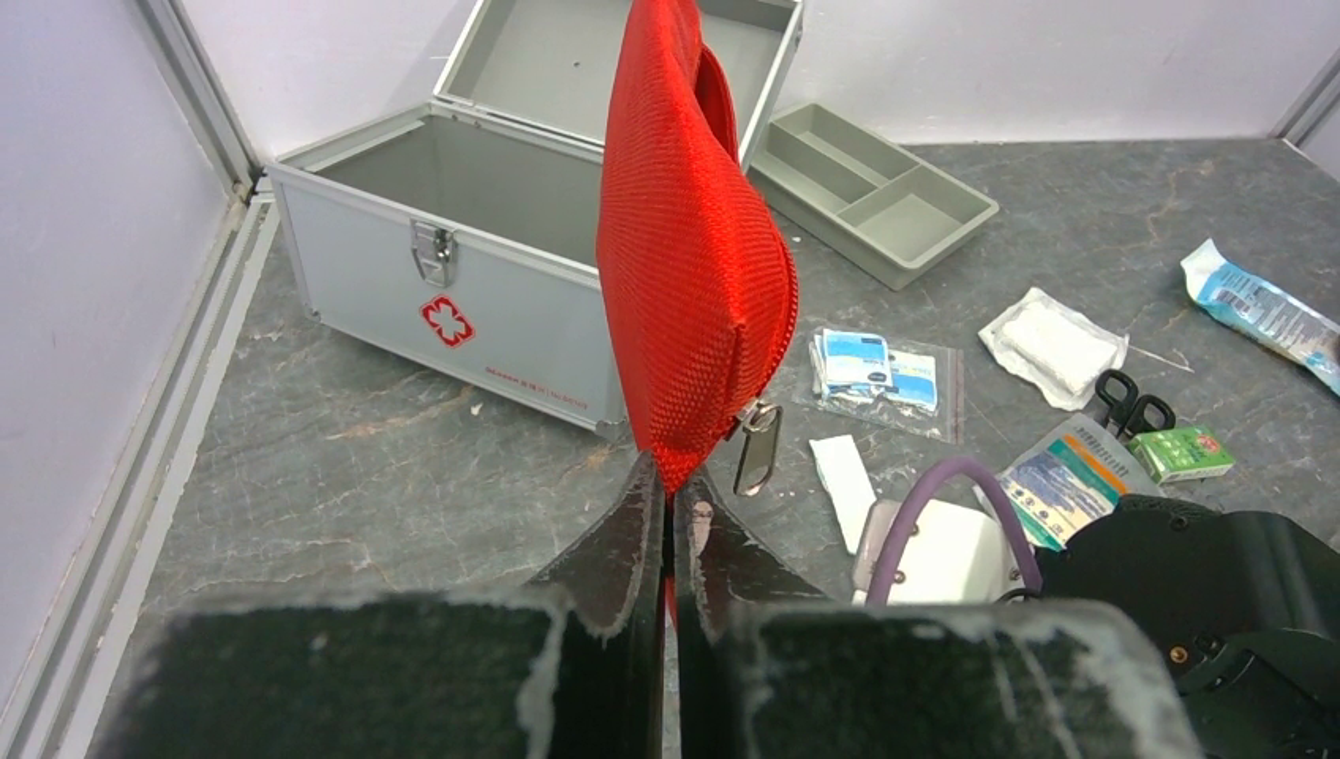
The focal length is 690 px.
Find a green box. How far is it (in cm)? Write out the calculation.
Location: (1179, 454)
Edges: (1136, 458), (1224, 449)
Size in the image = sqrt((1224 - 1136)^2 + (458 - 449)^2) = 88 px
Physical size: about 6.2 cm
Distance = focal length * physical size / size in the image = 690 * 6.2 / 88 = 48.6 cm
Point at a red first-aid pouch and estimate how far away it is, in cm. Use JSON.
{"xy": [696, 261], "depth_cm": 10.8}
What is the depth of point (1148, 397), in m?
0.51
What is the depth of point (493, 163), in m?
0.54
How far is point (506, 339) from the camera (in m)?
0.42
